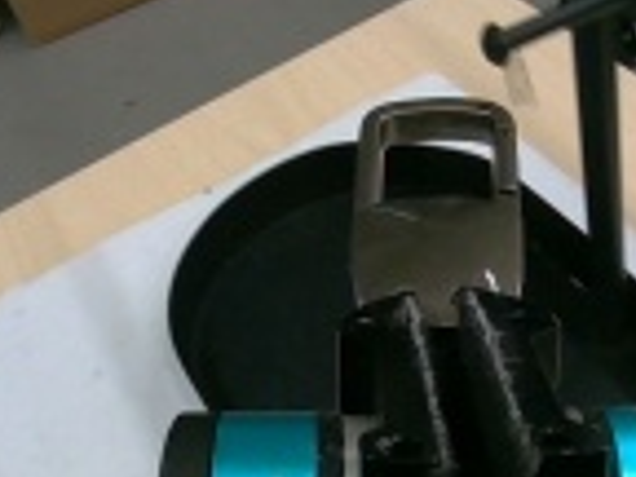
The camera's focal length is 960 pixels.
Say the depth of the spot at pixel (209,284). 16.7in.
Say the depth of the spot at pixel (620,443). 3.2in.
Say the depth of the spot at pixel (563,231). 14.7in.
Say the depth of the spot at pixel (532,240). 15.6in.
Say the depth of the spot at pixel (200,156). 20.7in.
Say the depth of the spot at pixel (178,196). 20.0in.
